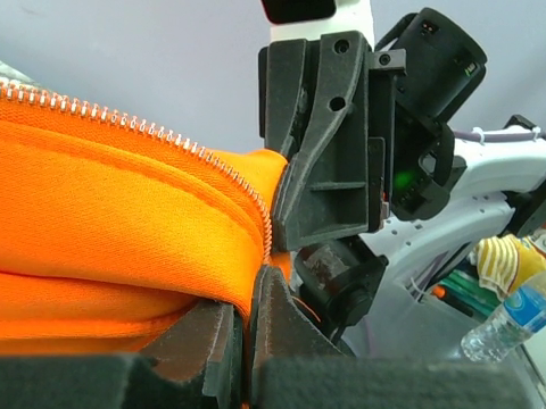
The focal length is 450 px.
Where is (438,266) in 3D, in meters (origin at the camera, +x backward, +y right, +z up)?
(-0.797, 0.298, -0.112)

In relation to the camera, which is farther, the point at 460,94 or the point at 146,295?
the point at 460,94

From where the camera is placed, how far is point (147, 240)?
9.7cm

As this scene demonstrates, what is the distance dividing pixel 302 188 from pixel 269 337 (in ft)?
0.362

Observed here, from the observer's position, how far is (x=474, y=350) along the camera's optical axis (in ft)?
2.376

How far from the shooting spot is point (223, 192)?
11.2 cm

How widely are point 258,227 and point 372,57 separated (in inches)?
5.92

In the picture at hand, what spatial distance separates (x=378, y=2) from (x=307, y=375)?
69.0 centimetres

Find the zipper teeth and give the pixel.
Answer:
(133,125)

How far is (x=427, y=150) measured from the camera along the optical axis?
12.96 inches

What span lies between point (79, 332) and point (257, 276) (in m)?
0.049

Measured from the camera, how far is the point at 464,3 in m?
0.634

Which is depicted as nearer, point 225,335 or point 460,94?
point 225,335

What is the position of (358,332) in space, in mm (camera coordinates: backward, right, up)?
(-607, 118, -176)

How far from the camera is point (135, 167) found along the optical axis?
0.097 meters

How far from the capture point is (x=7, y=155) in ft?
0.288

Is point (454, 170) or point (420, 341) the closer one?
point (454, 170)

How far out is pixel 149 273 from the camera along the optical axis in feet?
0.322
